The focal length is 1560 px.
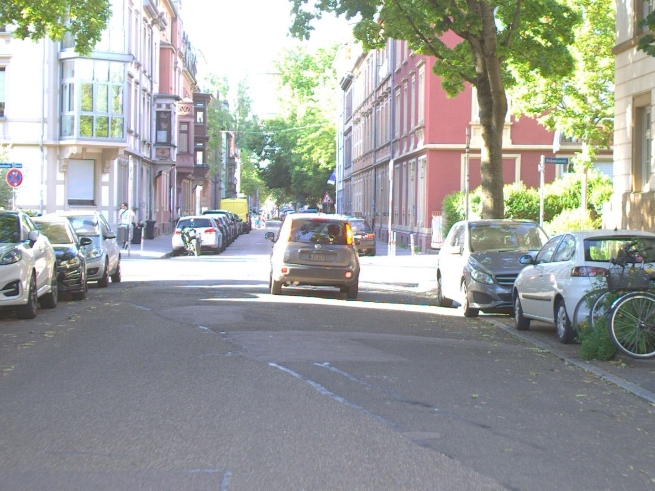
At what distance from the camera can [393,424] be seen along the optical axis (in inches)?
442

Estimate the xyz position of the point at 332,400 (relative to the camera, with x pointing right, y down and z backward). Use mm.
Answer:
(37, 1237, -12559)

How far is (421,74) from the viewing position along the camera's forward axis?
67.6 metres

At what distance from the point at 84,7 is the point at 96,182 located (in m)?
22.0

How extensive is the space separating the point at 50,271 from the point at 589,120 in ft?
93.7

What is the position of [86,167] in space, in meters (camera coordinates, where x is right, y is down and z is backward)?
(-9.36, -3.01, -60.88)

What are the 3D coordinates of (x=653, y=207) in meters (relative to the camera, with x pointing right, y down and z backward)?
(6.51, -0.75, -31.08)

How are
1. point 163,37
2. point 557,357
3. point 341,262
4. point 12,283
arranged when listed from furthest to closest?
point 163,37 → point 341,262 → point 12,283 → point 557,357

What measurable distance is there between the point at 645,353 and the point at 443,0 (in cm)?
1646

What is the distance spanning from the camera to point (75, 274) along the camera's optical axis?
2634 centimetres

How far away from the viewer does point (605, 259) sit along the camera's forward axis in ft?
64.0

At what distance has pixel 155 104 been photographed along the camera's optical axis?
73700mm

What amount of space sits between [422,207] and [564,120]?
705 inches

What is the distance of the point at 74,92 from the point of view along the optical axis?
6020 centimetres

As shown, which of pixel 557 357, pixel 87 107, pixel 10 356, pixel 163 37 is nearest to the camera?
pixel 10 356

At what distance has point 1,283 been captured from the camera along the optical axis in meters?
21.1

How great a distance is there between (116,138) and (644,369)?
149ft

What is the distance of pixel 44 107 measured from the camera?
197ft

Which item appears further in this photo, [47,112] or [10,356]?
[47,112]

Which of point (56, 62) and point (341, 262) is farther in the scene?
point (56, 62)

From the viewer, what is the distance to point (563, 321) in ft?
66.6

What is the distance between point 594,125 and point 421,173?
1772 centimetres

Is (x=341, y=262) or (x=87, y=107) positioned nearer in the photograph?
(x=341, y=262)
